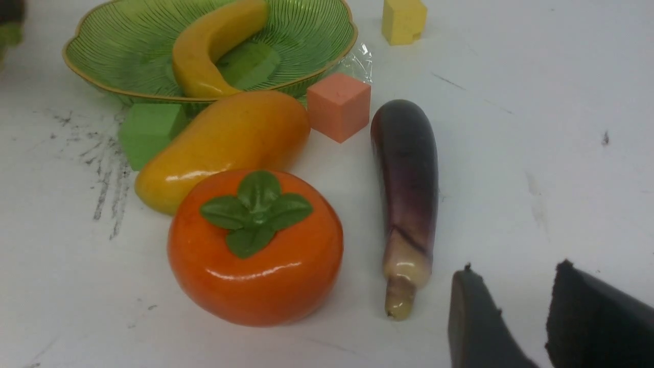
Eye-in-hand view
### Is the eggplant located at [402, 139] less than 0.02 m in width? Format: JSON
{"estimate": false}

### If the eggplant located at [402, 139] had to go to where the green leaf cap located at [255, 213] is, what would the move be in the camera's left/right, up/down and forward/back directions? (in metres) Positive means left and up and forward. Format: JSON
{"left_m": 0.082, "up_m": -0.044, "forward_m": -0.078}

### To put the eggplant located at [402, 139] where the banana located at [226, 26] is, should it go right or left in the photo? Format: JSON
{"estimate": "left"}

### Seen from the camera, does the green leaf cap located at [255, 213] have to move closer or farther to get over to the banana located at [226, 26]? Format: JSON
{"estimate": "farther"}

### Measured from the banana located at [226, 26], is the eggplant located at [402, 139] up or down in the camera frame? Format: JSON
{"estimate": "down"}

